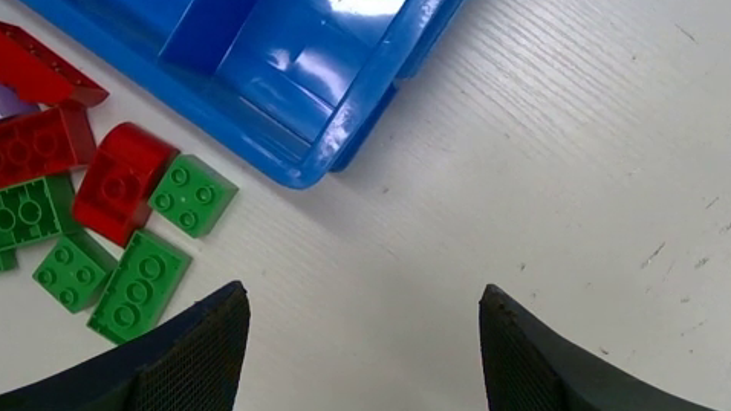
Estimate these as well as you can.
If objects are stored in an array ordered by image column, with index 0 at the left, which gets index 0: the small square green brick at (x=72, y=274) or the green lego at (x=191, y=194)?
the small square green brick
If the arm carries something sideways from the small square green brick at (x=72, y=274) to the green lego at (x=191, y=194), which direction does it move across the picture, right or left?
right
